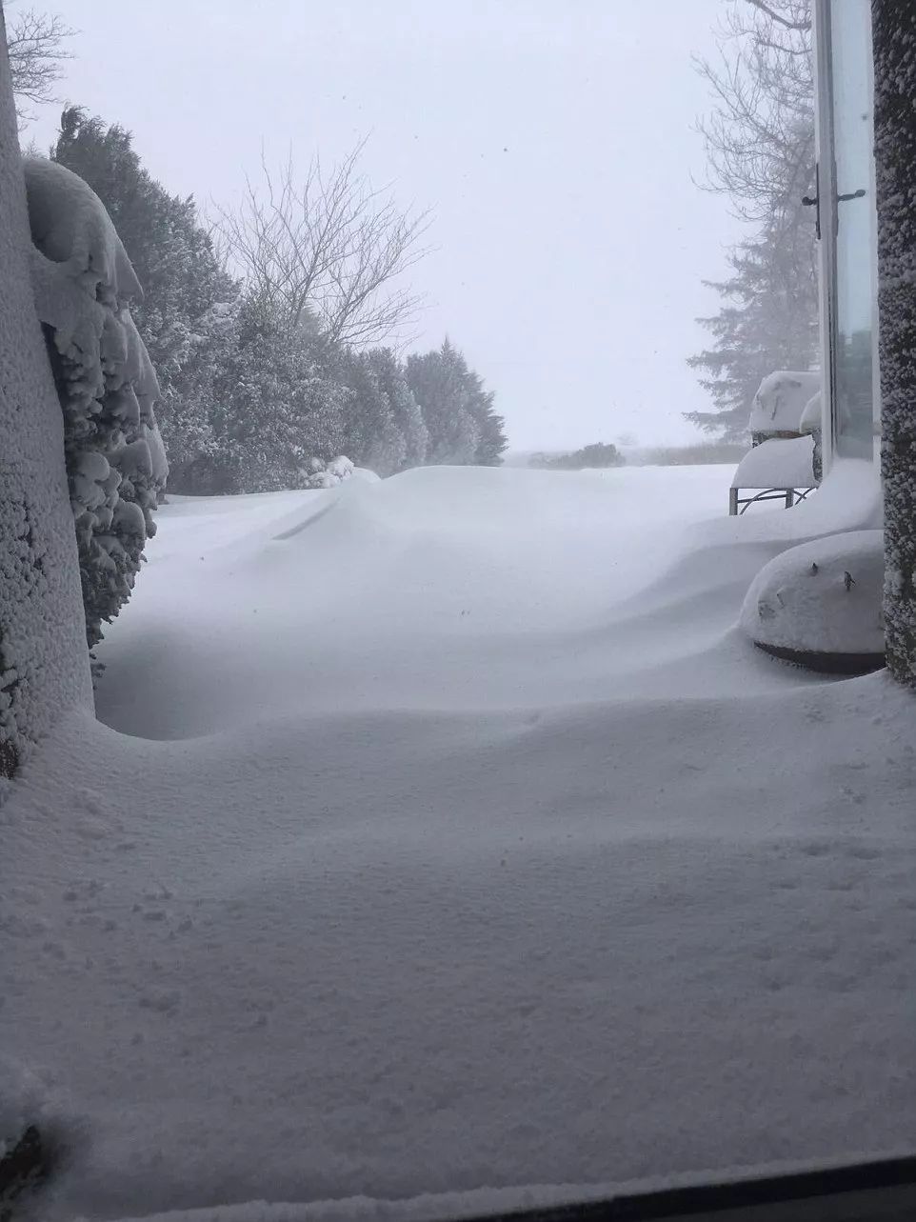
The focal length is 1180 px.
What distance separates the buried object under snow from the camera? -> Approx. 376 centimetres.
